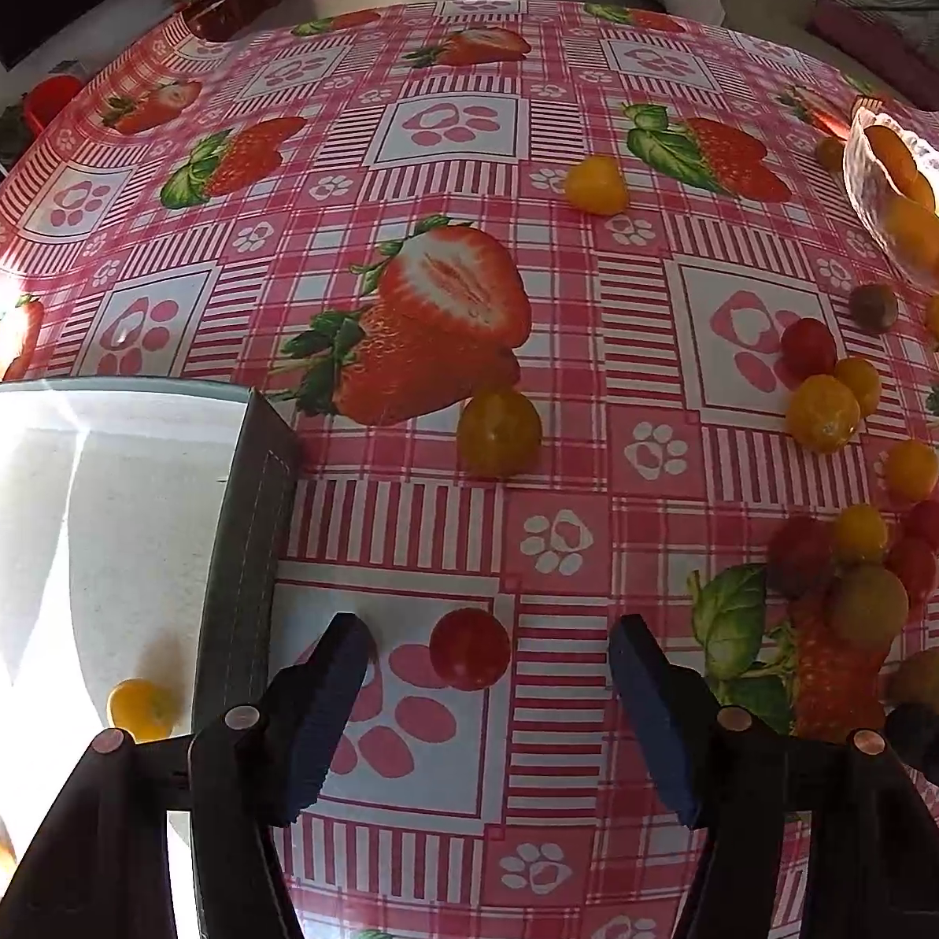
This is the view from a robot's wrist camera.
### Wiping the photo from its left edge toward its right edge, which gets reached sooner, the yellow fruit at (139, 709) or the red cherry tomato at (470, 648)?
The yellow fruit

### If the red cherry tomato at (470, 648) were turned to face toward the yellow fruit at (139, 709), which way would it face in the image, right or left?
Left

